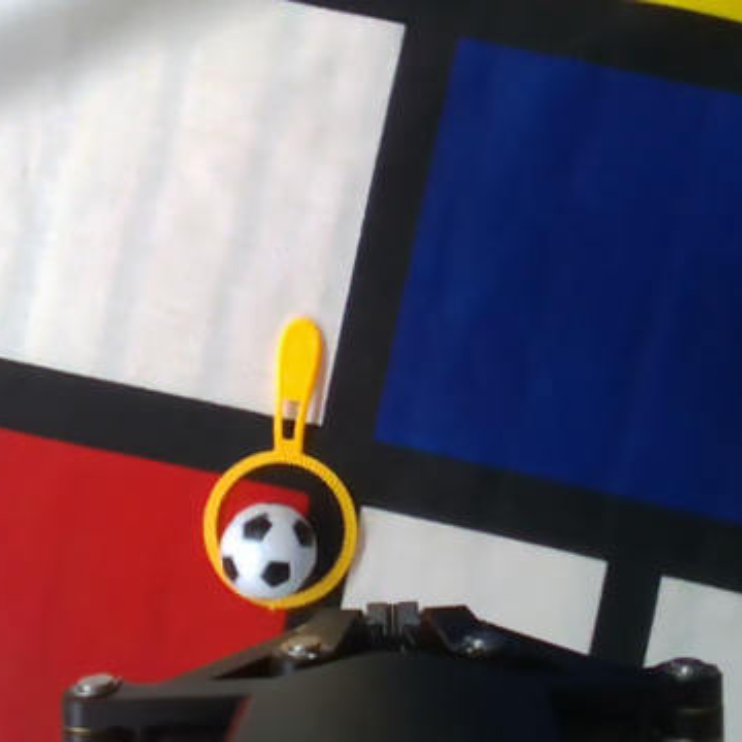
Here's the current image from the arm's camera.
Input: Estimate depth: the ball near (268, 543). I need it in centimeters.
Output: 33.2 cm
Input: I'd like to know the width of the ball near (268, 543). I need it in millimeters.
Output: 33 mm
